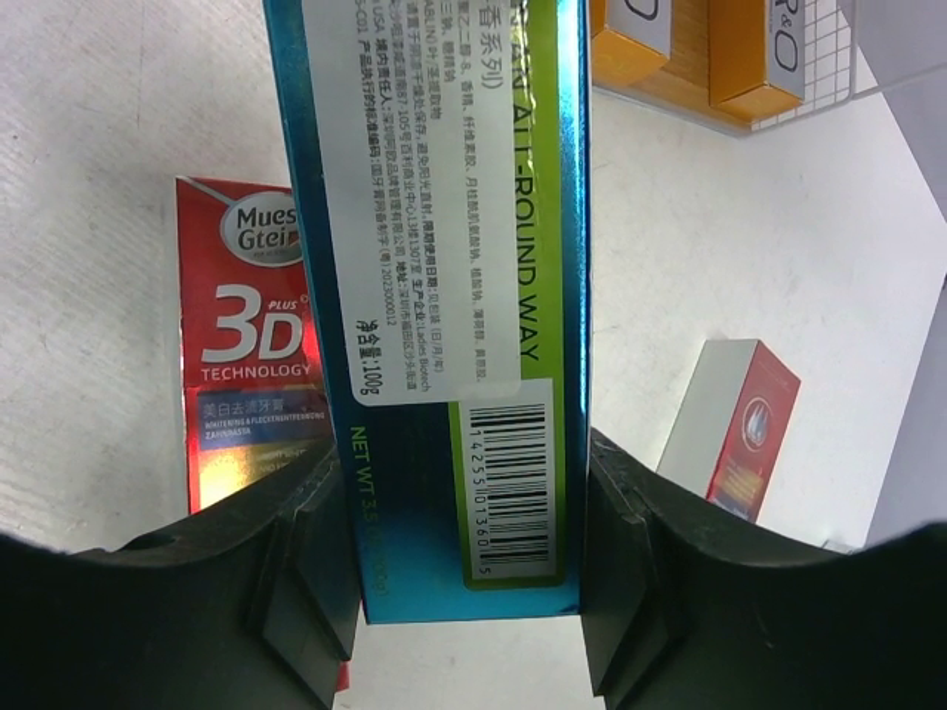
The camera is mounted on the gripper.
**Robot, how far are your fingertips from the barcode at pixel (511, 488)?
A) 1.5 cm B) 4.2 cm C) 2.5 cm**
B

